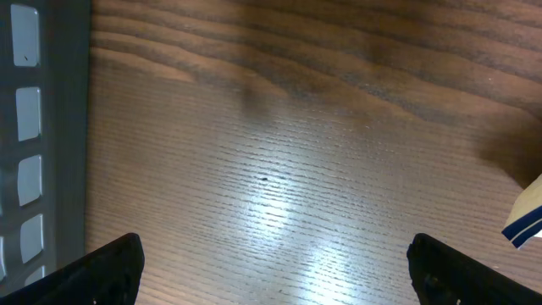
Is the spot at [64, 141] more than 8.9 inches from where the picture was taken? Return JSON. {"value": false}
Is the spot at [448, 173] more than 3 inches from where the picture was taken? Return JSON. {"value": true}
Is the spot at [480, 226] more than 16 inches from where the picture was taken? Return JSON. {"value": false}
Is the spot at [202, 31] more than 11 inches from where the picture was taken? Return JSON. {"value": false}
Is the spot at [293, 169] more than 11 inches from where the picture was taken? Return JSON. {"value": false}
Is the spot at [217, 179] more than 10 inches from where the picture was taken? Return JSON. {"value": false}
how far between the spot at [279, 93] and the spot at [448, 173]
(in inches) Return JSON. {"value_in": 4.5}
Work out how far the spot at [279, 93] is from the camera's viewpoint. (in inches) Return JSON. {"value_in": 6.6}
